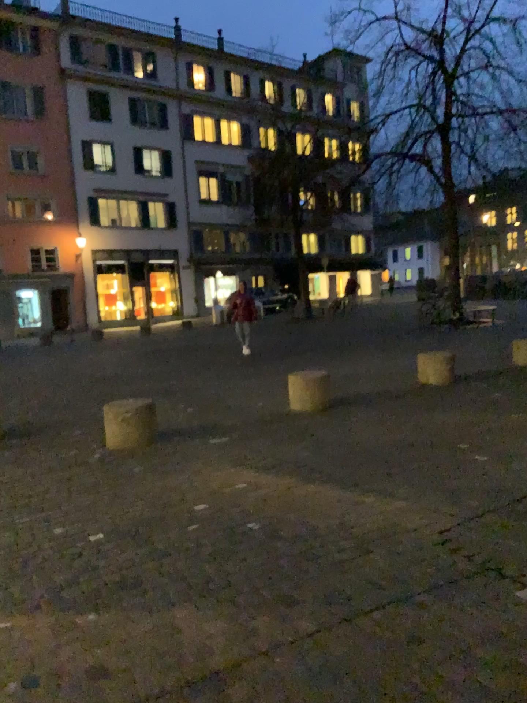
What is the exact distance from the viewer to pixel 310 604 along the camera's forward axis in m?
2.47

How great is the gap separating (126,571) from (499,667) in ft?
5.73

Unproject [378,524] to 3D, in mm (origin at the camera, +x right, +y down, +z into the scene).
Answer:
(665, 1032, 3336)

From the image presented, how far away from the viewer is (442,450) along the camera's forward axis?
15.7 ft

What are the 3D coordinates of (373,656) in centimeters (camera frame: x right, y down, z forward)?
(40, 112, 209)

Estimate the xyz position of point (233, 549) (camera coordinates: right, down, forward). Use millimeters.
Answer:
(-152, 1080, 3070)

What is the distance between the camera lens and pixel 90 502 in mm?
3986

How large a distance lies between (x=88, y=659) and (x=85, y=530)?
4.45 feet

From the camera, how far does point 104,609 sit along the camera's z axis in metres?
2.56

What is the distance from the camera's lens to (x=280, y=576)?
2736 mm

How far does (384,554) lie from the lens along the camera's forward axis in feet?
9.64

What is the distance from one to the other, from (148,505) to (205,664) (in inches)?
71.8

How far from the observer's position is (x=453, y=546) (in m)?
3.00

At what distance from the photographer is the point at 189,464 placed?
4.75 meters

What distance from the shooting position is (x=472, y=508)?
3.51 meters
